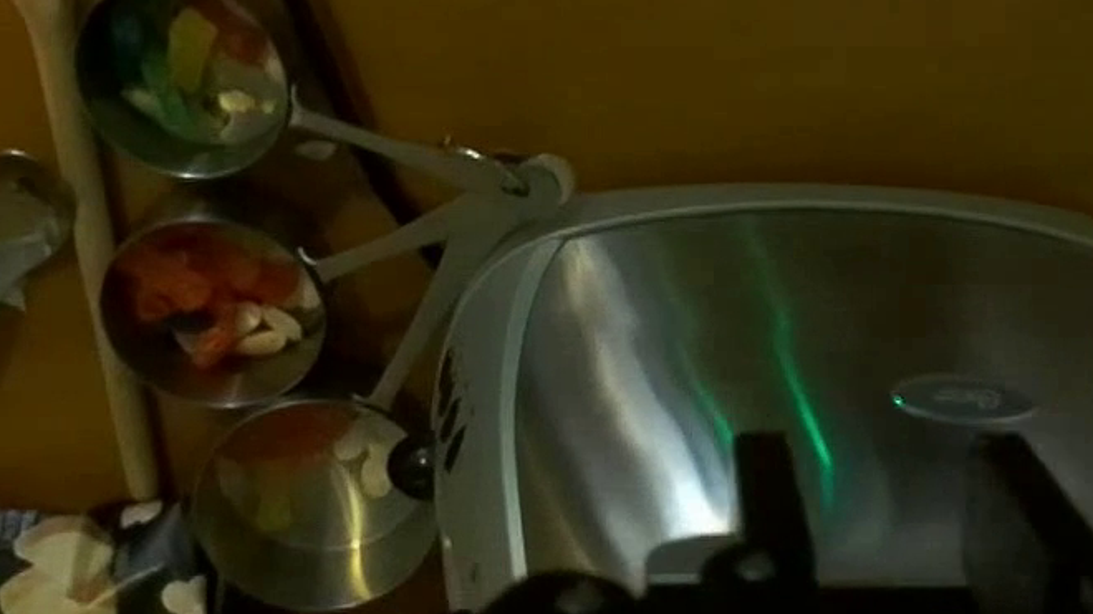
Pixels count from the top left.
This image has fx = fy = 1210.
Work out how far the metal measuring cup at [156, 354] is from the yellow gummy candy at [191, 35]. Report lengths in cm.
11.0 cm

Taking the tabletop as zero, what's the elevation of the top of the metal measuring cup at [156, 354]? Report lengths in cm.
2.1 cm

